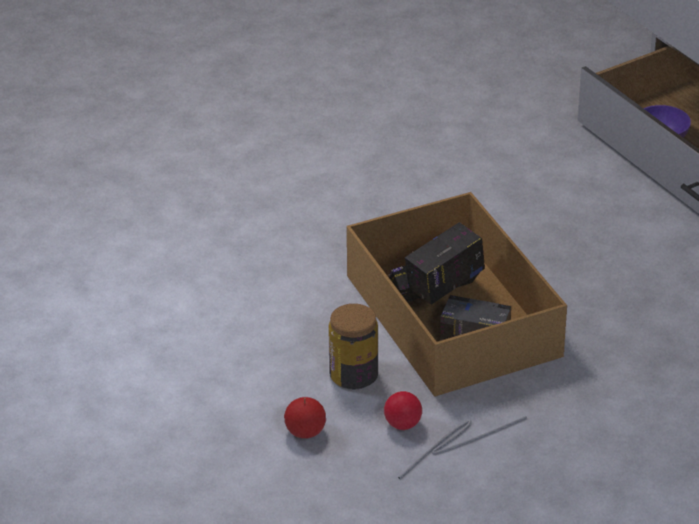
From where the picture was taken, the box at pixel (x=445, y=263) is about 3.64 m away.
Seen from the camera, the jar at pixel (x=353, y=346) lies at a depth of 3.54 m.
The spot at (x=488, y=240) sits 3.84 m from the camera.
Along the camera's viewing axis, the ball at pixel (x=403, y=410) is 3.48 m out.
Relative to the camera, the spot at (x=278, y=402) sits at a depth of 3.58 m.
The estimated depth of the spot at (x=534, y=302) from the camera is 3.72 m.
